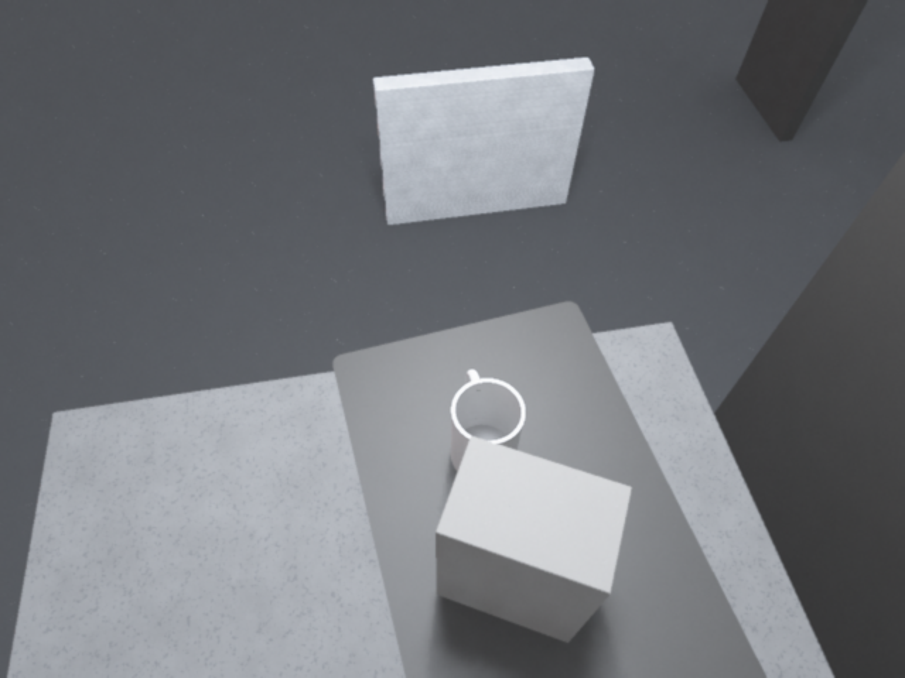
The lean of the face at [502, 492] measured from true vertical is 90°.
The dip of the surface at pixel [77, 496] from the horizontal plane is 0°.
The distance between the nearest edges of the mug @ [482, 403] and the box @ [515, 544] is 43 millimeters.
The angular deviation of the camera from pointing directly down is 34°.
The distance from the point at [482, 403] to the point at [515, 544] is 266 millimeters.
